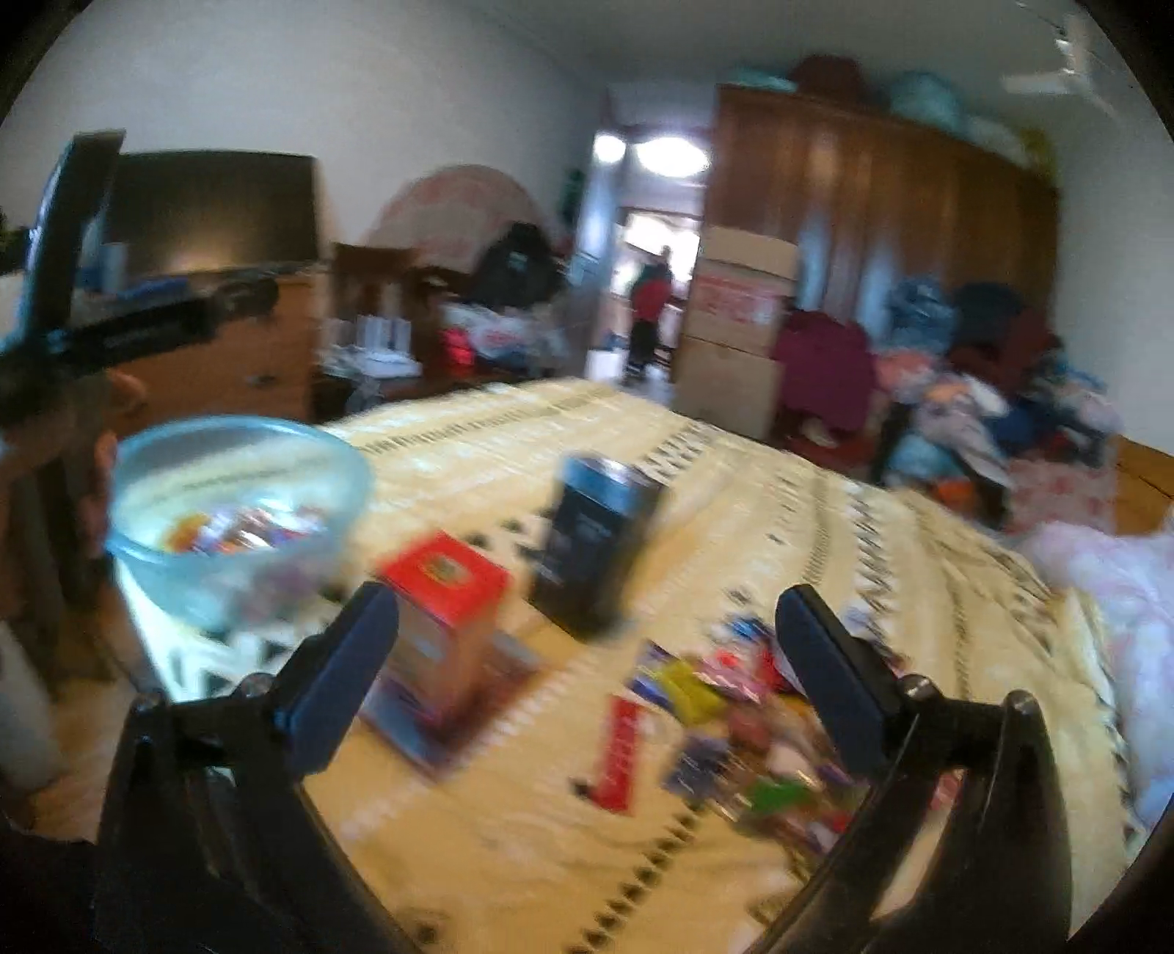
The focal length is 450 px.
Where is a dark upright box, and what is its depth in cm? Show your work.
Pixel: (595, 536)
Endpoints: (545, 531), (634, 563)
Size in the image = sqrt((634 - 545)**2 + (563 - 531)**2) = 95 px
Physical size ~ 10.4 cm
Distance from the camera = focal length * physical size / size in the image = 450 * 10.4 / 95 = 49.3 cm
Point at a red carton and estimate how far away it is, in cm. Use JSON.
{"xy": [445, 588], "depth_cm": 29.2}
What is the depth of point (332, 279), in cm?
148.7
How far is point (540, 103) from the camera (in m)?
2.045
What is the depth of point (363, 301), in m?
1.654
